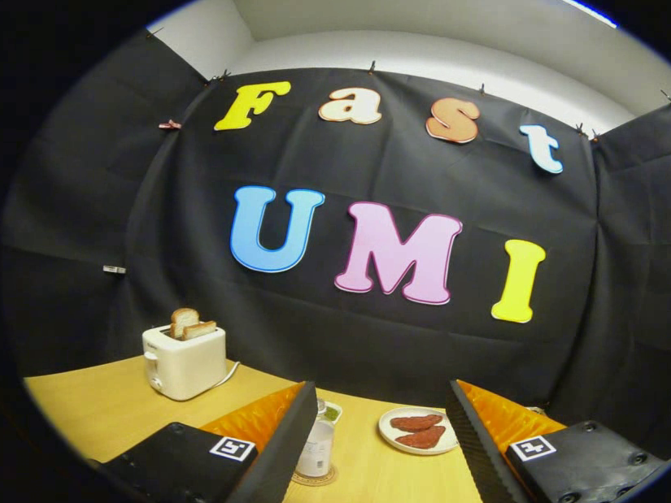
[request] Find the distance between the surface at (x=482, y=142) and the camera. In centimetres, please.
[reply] 75.2 centimetres
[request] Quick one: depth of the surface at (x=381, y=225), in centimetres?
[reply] 76.2 centimetres
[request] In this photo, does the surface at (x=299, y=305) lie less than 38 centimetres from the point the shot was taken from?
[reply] no
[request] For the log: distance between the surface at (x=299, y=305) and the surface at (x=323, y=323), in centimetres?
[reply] 9.5 centimetres
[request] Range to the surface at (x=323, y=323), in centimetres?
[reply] 75.6 centimetres
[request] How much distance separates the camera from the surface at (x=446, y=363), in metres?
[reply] 0.668 metres
